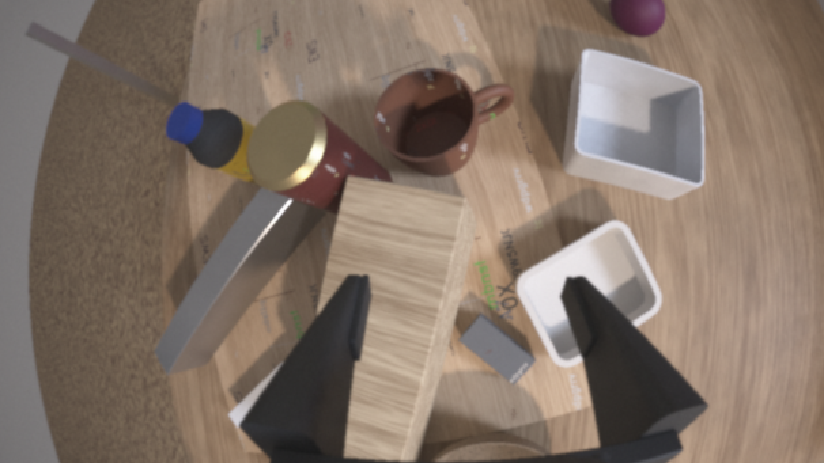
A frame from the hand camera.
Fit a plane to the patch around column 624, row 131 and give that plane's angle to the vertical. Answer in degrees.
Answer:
90
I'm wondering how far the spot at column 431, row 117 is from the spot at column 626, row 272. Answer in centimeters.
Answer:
20.9
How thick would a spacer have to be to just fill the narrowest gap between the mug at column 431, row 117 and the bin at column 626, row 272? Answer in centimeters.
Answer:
9.3
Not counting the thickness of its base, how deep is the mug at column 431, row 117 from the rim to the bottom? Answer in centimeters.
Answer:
6.0
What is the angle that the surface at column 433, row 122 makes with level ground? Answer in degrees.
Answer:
0
